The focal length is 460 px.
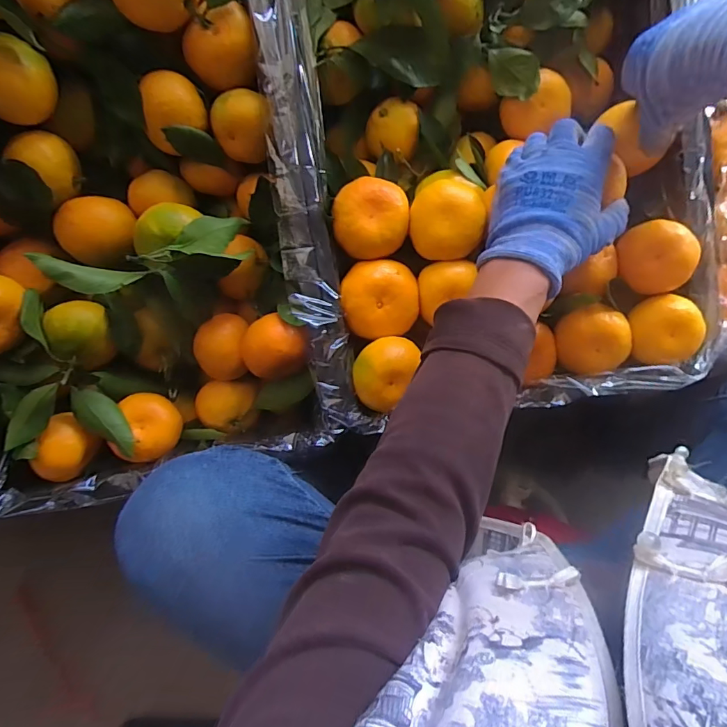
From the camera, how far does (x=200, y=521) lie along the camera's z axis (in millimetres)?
321

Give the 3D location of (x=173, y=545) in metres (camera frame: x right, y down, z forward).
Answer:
(-0.132, 0.126, 0.318)

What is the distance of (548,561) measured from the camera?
0.278m

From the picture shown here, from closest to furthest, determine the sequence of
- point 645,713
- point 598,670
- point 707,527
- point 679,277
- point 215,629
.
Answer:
point 645,713 < point 598,670 < point 707,527 < point 215,629 < point 679,277

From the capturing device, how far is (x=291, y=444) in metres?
0.430

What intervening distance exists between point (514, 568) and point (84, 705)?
1.021m

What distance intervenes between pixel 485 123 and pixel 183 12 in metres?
0.308

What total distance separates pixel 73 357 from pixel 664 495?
1.661 feet

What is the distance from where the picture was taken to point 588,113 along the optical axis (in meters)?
0.471

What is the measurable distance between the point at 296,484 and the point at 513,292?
0.235 m

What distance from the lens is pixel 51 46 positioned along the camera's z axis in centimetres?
38.1

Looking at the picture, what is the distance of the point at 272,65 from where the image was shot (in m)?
0.389

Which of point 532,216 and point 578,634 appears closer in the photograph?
point 578,634

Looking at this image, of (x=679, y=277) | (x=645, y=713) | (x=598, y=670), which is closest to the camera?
(x=645, y=713)

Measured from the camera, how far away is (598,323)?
0.414m

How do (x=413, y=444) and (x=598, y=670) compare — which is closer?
(x=598, y=670)

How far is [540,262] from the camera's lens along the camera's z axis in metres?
0.349

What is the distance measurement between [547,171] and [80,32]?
0.413 metres

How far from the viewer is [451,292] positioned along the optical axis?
419 millimetres

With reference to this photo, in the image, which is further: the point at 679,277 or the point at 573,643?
the point at 679,277

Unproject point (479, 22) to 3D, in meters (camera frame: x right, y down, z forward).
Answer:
(0.111, -0.326, 0.442)

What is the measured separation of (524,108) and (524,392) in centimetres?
27.3

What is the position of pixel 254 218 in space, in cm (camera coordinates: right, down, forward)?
(-10.9, -14.5, 45.9)
